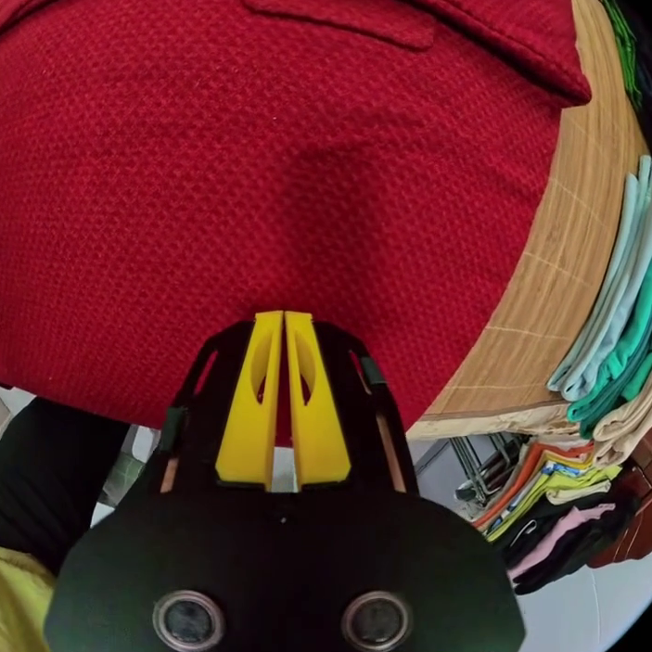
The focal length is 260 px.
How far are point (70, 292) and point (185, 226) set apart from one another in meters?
0.105

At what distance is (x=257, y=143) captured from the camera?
109 millimetres

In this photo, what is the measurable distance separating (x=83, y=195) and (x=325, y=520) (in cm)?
19.2

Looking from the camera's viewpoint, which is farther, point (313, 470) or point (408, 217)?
point (408, 217)

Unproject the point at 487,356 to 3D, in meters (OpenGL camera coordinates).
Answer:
(0.154, -0.028, -0.221)

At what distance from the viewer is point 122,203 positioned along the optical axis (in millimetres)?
107

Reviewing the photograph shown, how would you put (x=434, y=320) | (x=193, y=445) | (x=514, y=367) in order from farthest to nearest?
1. (x=514, y=367)
2. (x=434, y=320)
3. (x=193, y=445)

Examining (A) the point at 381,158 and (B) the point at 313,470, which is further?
(A) the point at 381,158

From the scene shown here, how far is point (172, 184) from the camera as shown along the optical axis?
10.9 cm

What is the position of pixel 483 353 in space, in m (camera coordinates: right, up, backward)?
(0.147, -0.025, -0.219)

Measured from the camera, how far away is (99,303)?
5.23 inches

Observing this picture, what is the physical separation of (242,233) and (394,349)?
0.129 metres

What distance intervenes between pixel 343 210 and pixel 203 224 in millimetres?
78

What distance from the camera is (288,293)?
0.505 feet

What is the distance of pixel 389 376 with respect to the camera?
0.196m

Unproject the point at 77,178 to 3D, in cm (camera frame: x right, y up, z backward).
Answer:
(-14.4, 9.0, -9.1)

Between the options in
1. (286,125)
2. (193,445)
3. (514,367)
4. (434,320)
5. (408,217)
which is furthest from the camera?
(514,367)

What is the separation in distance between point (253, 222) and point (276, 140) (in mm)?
45

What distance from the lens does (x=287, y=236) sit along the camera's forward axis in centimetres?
13.7

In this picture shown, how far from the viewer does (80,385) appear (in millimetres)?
161

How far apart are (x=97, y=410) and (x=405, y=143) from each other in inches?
12.99

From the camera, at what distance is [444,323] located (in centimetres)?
18.0

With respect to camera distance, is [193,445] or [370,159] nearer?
[193,445]
